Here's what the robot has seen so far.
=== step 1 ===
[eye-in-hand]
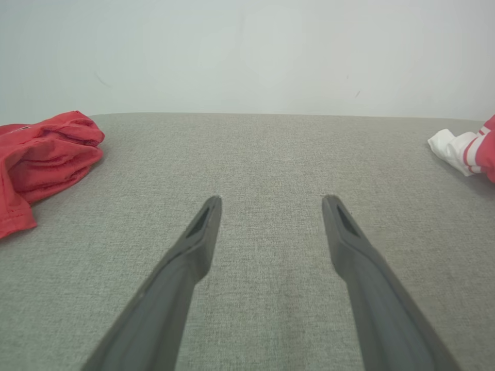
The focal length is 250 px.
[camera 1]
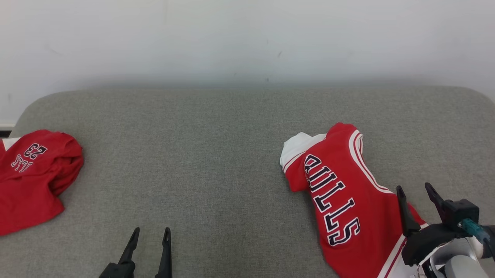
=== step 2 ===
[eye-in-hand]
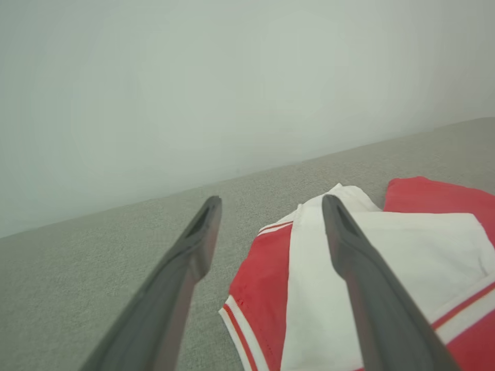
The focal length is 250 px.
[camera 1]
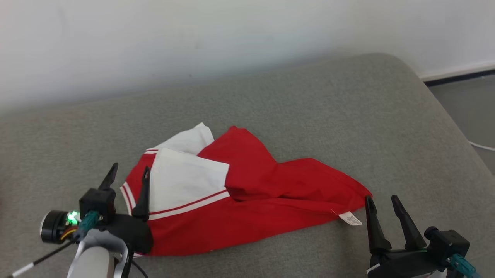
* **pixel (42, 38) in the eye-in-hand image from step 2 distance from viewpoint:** 381 mm
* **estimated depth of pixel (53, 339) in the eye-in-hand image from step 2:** 187 mm
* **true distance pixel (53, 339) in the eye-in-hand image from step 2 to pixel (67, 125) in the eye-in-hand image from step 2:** 369 mm
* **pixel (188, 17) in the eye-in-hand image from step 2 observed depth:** 413 mm
